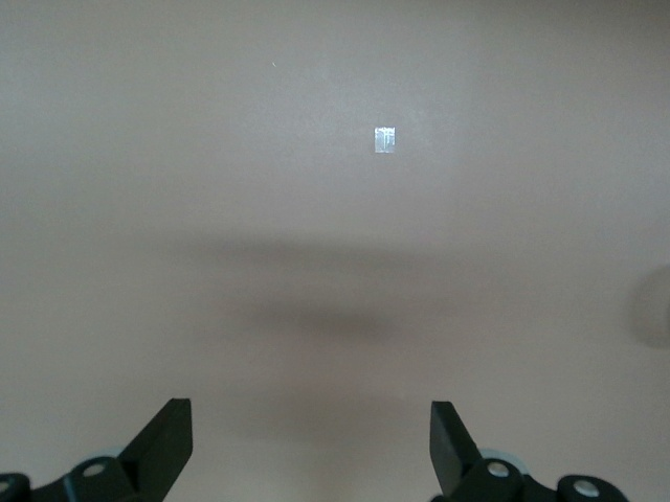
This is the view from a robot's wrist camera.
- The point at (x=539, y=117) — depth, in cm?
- Approximately 49.3 centimeters
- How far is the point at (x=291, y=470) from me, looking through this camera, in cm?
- Approximately 60.4 centimeters
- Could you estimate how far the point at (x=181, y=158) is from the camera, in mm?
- Approximately 508 millimeters
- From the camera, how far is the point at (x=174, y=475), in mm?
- Approximately 135 millimeters
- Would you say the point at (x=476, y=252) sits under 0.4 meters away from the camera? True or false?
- False
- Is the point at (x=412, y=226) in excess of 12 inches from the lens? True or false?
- True
